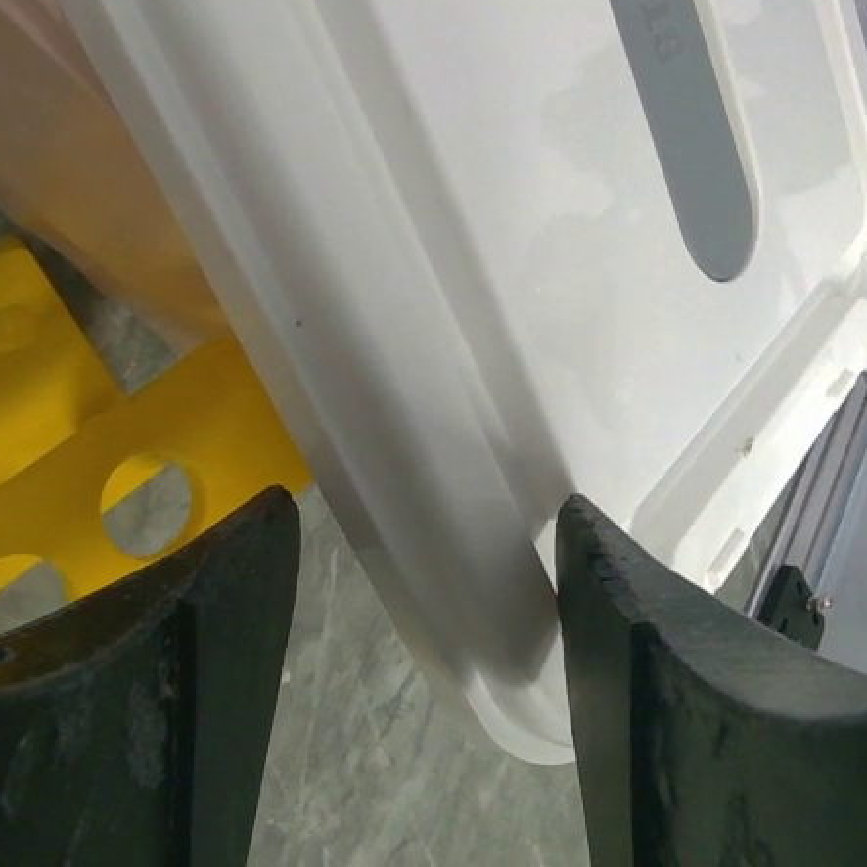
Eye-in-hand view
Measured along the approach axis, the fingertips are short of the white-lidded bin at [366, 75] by 32 millimeters.
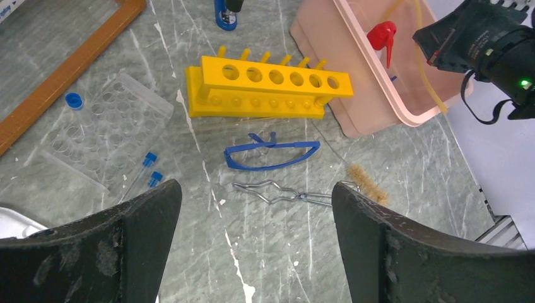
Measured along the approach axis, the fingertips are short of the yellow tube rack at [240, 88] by 198 millimeters.
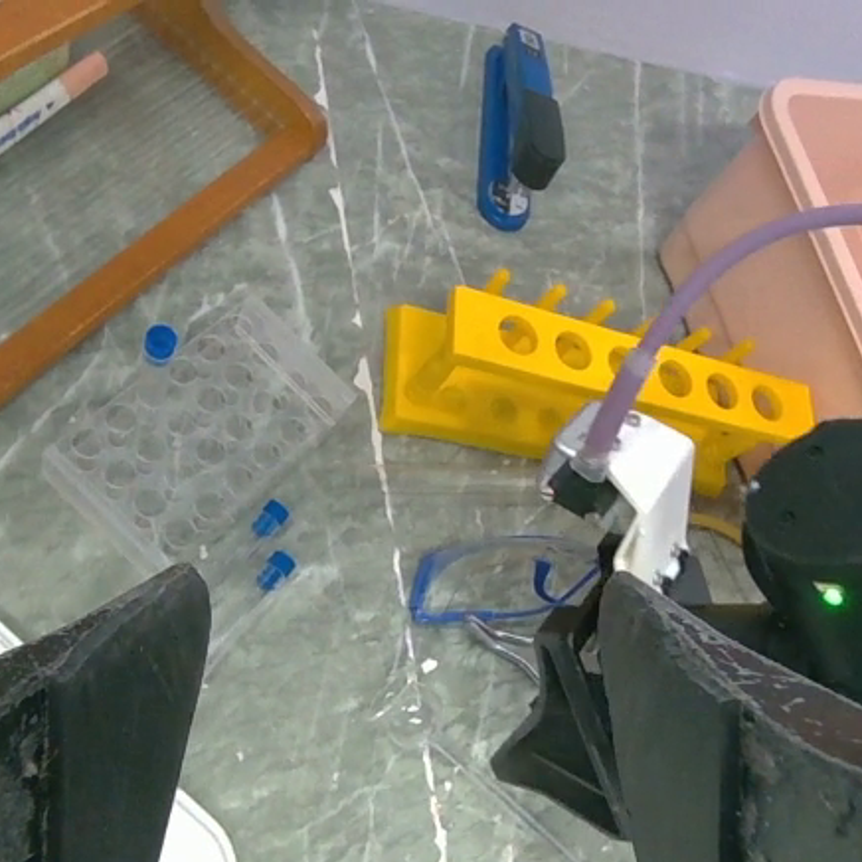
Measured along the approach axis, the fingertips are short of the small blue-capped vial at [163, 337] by 188 millimeters.
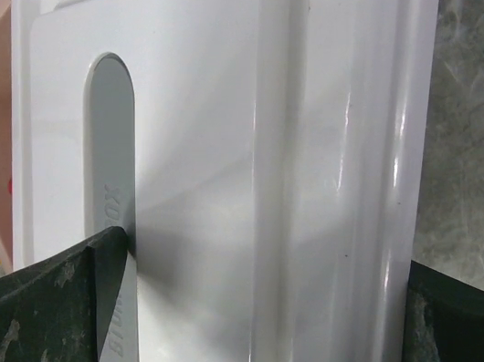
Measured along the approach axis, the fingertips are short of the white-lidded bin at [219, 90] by 17 millimeters.
